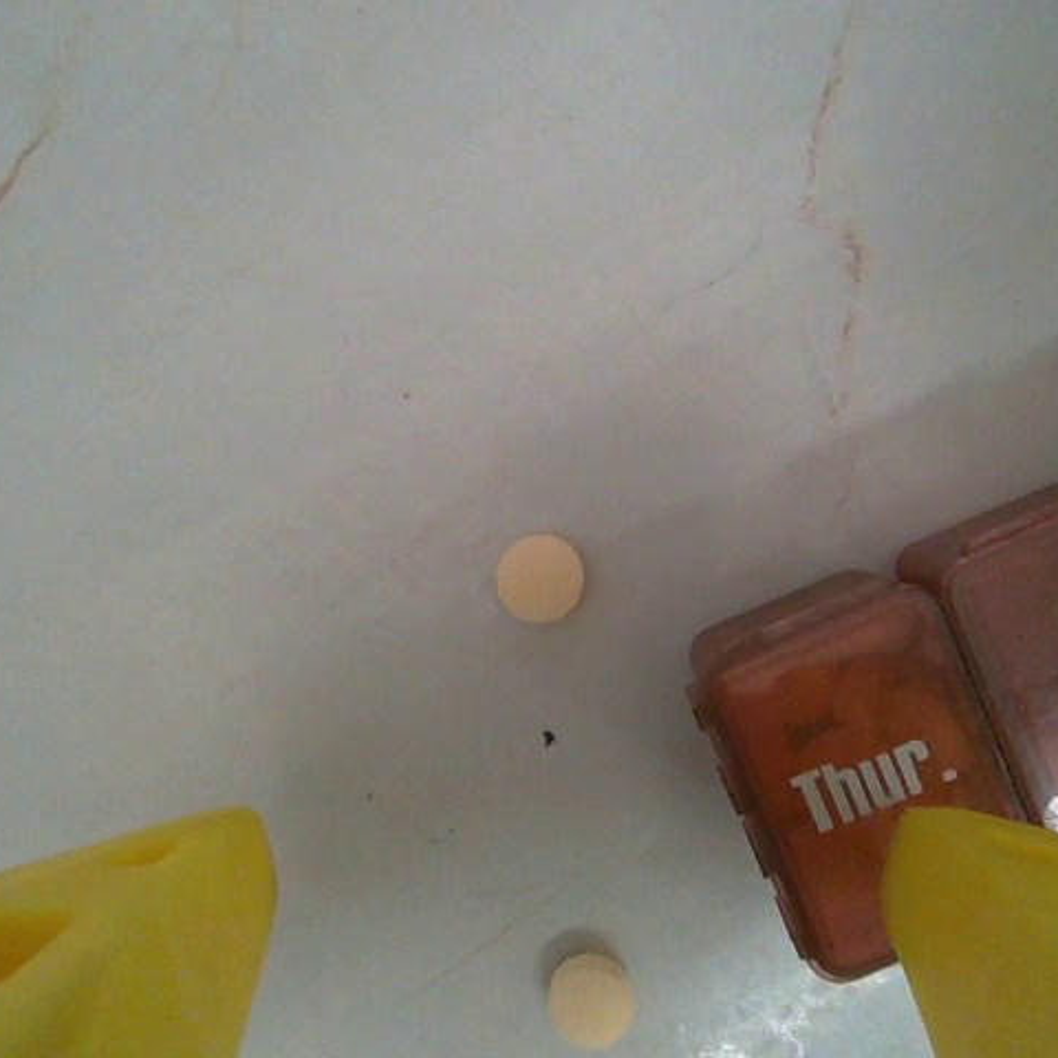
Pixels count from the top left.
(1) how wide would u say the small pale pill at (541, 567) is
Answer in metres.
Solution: Something like 0.011 metres.
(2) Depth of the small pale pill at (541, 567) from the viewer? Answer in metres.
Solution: Looks like 0.111 metres.
